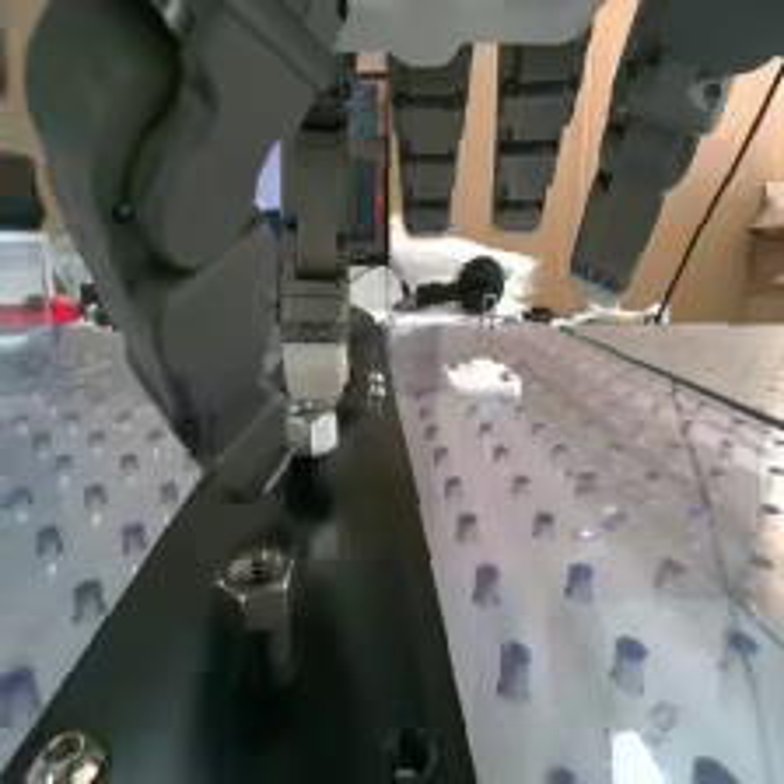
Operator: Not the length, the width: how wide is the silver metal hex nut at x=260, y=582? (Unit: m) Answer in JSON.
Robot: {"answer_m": 0.012}
